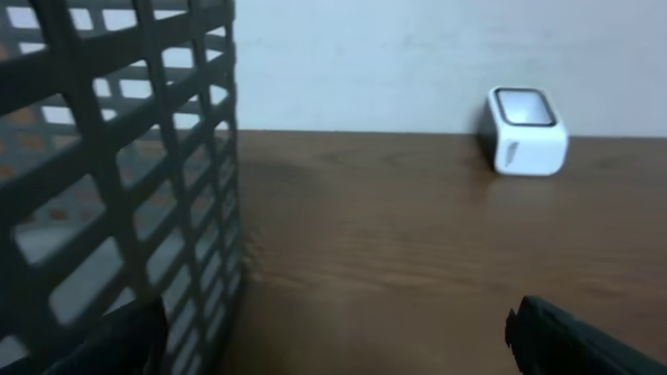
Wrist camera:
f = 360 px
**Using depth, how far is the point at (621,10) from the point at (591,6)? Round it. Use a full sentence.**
Measured in 3D, the distance from the point at (621,10) to the point at (591,6) is 0.04 m.

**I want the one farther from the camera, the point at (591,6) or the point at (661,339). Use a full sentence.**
Looking at the point at (591,6) and the point at (661,339), the one further back is the point at (591,6).

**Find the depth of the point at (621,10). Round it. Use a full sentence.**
From the viewpoint of this photo, the point at (621,10) is 0.51 m away.

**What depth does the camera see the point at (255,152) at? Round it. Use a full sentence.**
Measured from the camera, the point at (255,152) is 0.53 m away.

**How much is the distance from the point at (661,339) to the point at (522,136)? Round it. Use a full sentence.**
The segment joining the point at (661,339) and the point at (522,136) has a length of 0.26 m.

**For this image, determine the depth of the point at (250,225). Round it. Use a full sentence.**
In camera coordinates, the point at (250,225) has a depth of 0.38 m.

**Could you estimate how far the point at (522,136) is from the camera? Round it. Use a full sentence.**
The camera is separated from the point at (522,136) by 0.46 m.

